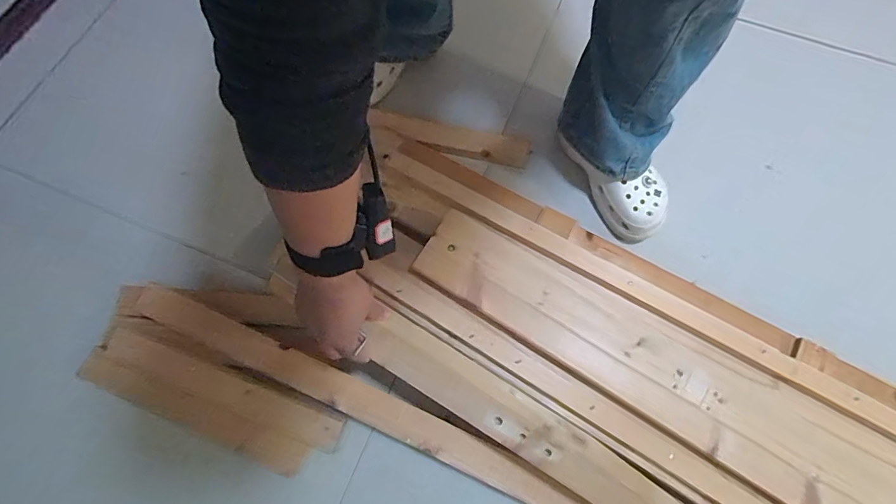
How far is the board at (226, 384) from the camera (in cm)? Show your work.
Edges: (108, 330), (340, 434)
Actual span ≈ 34.1 cm
Span in pixels = √((340 − 108)² + (434 − 330)²) = 254 px
Focal length ≈ 450 px
Distance from the camera = focal length × actual span ÷ span in pixels = 450 × 34.1 ÷ 254 = 60.4 cm
